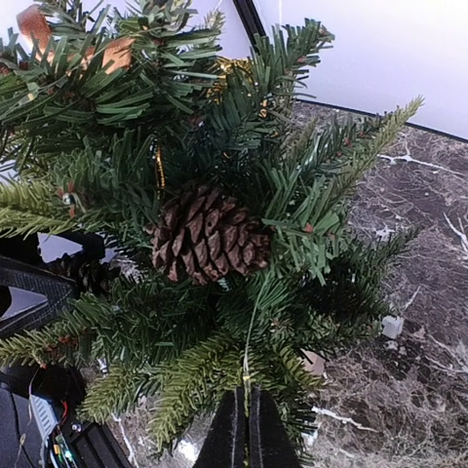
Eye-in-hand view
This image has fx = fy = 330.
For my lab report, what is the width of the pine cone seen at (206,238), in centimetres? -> roughly 3.8 centimetres
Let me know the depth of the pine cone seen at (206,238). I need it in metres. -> Roughly 0.112 metres.
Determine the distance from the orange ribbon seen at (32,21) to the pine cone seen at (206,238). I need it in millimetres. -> The distance is about 123 millimetres.
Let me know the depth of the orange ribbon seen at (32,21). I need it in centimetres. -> It's roughly 10.4 centimetres from the lens.
